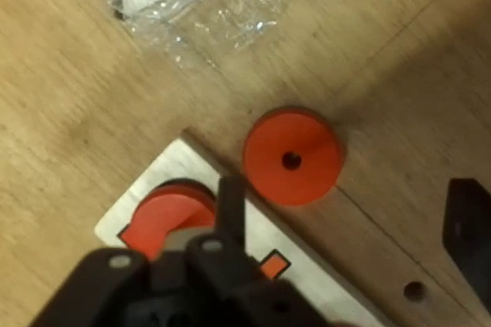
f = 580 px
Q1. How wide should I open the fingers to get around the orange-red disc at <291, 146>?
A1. A gripper closing on the orange-red disc at <291, 146> needs an opening of about 3.7 cm.

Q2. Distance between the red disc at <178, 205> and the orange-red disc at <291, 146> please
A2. The actual distance between the red disc at <178, 205> and the orange-red disc at <291, 146> is close to 4.7 cm.

